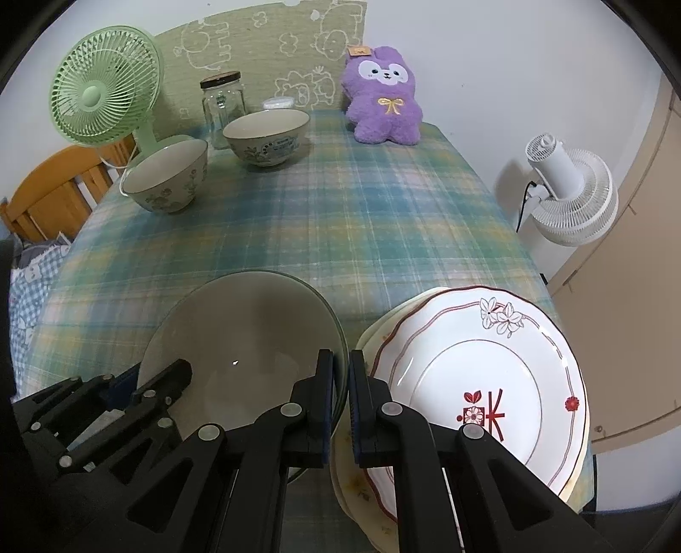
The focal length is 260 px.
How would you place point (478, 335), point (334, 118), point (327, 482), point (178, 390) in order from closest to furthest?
1. point (178, 390)
2. point (327, 482)
3. point (478, 335)
4. point (334, 118)

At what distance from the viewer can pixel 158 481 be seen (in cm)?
4.3

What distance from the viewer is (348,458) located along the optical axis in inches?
4.67

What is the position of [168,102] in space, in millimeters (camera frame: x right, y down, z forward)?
(-377, -418, 373)

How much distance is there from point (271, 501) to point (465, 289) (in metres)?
0.166

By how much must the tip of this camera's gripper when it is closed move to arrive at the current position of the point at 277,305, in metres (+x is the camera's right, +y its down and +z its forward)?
(-0.037, -0.028, 0.022)

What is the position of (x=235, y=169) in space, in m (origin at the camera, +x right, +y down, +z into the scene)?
(-0.156, -0.184, 0.343)

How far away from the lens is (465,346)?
16.7 centimetres

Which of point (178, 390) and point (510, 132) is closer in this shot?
point (178, 390)

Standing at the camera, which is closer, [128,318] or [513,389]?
[513,389]

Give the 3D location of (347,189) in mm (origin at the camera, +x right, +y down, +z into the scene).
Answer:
(11, -128, 312)

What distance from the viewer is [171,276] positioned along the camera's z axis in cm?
23.4

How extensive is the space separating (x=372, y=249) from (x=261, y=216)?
131mm

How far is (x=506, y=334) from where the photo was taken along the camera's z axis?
16.4 centimetres

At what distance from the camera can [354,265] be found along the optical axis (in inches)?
9.62

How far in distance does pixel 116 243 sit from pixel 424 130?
0.583 meters

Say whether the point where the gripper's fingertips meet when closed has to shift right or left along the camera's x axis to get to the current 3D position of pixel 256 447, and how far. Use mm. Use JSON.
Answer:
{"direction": "left", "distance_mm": 24}

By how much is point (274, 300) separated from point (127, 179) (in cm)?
29.3

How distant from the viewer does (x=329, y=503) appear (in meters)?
0.135

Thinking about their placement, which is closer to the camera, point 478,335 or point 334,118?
point 478,335

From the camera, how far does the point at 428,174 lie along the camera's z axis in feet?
1.129

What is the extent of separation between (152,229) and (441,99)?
0.604 m

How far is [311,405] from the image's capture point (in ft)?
0.267

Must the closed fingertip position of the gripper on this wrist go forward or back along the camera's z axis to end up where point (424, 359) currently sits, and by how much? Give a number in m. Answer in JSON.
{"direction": "forward", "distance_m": 0.027}

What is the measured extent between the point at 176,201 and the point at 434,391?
32.5 centimetres

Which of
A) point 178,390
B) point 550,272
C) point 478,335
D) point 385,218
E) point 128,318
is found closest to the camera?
point 178,390

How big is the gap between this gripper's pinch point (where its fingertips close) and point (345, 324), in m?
0.083
